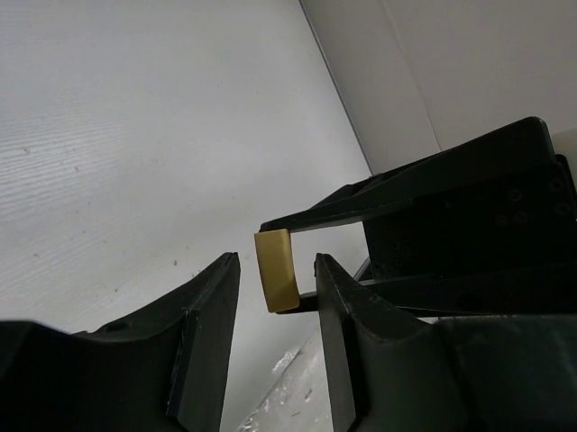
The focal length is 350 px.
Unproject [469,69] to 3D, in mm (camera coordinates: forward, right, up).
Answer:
(728, 371, 316)

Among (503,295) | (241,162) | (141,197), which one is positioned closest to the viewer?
(503,295)

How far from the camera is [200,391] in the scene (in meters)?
0.085

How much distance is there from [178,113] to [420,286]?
389 mm

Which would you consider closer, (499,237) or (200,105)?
(499,237)

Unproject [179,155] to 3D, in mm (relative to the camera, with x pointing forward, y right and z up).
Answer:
(429, -136, 80)

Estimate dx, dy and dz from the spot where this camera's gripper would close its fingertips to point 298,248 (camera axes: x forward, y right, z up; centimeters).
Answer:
(41.5, 1.8, -2.8)

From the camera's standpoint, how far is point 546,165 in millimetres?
142

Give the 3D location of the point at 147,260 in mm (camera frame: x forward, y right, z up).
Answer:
(367, -150, -41)

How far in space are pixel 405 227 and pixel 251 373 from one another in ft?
1.073

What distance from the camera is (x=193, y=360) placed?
7.9 cm

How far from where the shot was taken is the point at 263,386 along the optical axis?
0.446m

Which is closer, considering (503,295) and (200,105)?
(503,295)

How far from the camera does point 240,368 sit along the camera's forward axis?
425mm

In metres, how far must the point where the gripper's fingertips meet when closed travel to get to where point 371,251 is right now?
0.078

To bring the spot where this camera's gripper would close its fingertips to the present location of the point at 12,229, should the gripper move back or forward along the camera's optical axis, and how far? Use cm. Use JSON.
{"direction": "forward", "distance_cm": 13.5}

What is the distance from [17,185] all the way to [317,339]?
0.425 m

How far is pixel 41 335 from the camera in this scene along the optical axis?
0.119 feet

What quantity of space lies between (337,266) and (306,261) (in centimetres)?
45.5

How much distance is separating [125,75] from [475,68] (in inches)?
26.46

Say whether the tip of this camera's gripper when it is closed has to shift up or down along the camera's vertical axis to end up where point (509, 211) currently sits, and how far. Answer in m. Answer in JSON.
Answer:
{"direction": "up", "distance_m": 0.020}

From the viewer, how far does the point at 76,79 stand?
1.155 ft

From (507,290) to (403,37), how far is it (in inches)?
30.57

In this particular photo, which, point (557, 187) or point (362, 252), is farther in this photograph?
point (362, 252)

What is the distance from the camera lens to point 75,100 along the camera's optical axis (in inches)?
13.67

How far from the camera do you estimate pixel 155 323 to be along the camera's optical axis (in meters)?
0.075

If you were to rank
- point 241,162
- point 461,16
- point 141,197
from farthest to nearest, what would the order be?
point 461,16 → point 241,162 → point 141,197
